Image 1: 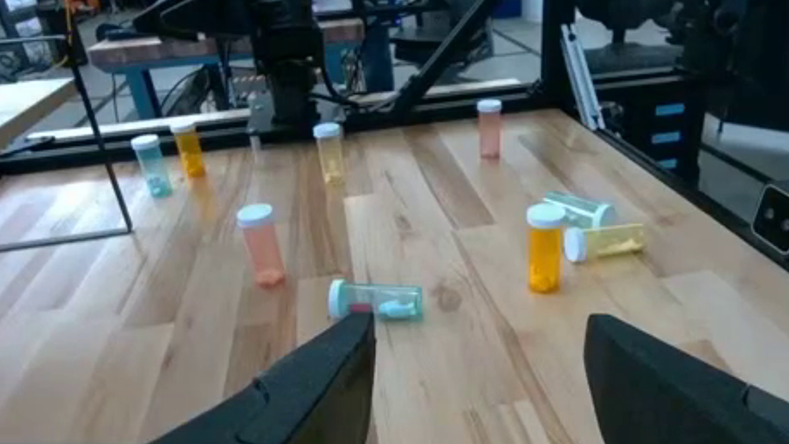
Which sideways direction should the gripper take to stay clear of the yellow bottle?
Left.
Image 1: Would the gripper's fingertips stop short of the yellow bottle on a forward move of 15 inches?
No.
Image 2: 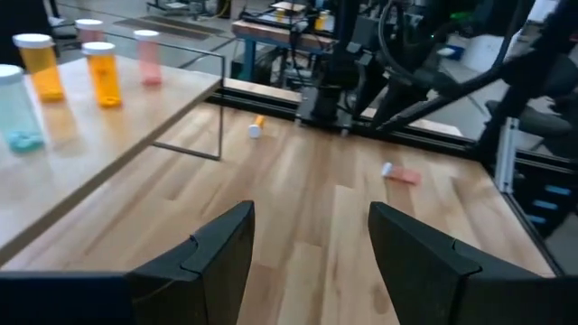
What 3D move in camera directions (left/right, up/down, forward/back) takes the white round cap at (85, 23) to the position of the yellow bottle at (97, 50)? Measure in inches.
Right: 2.3 inches; down: 2.3 inches; back: 2.7 inches.
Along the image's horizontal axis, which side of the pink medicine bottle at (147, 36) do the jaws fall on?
Right.
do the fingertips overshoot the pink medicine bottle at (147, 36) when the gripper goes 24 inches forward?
Yes.
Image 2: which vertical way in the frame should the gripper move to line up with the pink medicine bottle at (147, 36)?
Up.
